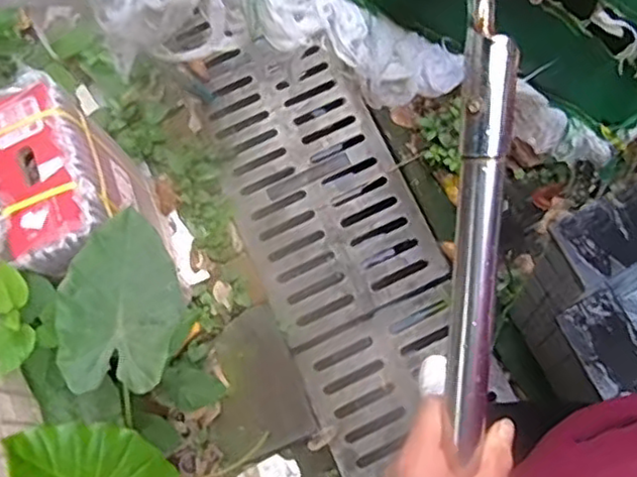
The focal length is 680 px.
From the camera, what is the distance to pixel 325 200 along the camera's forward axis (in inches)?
58.83

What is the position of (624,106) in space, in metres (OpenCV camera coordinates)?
(0.326, -0.140, 0.686)

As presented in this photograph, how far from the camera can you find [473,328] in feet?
1.212

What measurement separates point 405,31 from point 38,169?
850mm

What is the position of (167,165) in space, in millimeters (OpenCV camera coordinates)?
(-327, -161, 1551)

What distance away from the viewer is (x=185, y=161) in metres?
1.552

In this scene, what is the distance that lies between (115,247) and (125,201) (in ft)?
0.684

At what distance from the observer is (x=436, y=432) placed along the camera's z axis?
15.07 inches

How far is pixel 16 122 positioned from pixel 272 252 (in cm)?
53.7

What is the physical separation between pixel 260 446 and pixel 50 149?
662 mm

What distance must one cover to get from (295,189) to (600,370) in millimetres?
772

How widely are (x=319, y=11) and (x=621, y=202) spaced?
71.0 cm

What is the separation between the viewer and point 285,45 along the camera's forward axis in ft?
1.291

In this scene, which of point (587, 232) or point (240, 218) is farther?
point (240, 218)

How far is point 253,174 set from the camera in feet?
5.028

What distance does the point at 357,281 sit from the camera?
142.2 cm

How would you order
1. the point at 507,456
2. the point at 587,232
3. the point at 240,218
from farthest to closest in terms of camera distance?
the point at 240,218, the point at 587,232, the point at 507,456

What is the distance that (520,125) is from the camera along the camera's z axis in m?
0.669

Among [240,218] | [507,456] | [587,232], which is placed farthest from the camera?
[240,218]

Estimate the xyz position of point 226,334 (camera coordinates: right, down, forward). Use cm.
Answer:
(-18.1, 19.8, 141.7)

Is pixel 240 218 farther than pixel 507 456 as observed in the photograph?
Yes

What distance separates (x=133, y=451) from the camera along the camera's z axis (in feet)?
3.493
